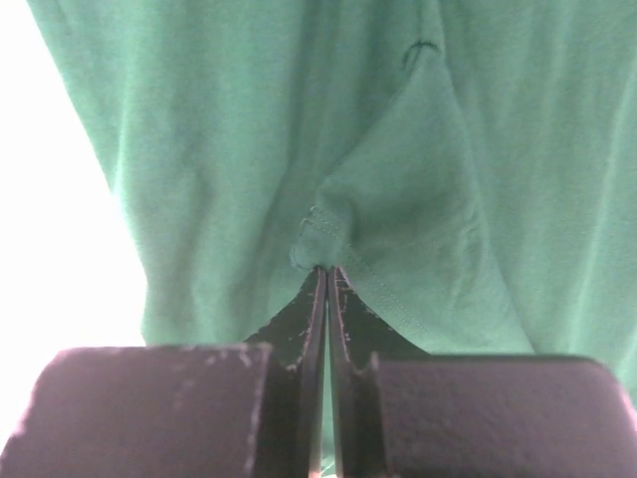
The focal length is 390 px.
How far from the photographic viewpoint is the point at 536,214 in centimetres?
17.2

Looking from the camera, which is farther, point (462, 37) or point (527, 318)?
point (527, 318)

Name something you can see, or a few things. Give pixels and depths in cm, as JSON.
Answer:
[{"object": "green t-shirt", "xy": [398, 199], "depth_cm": 15.5}]

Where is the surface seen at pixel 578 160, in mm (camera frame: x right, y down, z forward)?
(104, -33, 158)

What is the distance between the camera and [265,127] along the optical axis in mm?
139

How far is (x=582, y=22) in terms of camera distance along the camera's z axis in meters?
0.130

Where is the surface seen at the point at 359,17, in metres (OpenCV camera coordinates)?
(0.011, -0.074, 0.127)

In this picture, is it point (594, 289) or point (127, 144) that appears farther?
point (594, 289)

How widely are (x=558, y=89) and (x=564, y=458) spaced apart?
5.99 inches

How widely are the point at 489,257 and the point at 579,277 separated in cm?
5.4

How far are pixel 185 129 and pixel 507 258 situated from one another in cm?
15.0

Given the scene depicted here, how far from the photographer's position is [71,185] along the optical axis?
5.88 inches

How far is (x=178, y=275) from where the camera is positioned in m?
0.159

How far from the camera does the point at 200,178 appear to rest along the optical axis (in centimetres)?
14.5

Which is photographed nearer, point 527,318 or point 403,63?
point 403,63

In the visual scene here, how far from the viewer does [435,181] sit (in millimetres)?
152

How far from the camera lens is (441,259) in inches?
6.48

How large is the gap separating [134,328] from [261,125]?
11.1cm
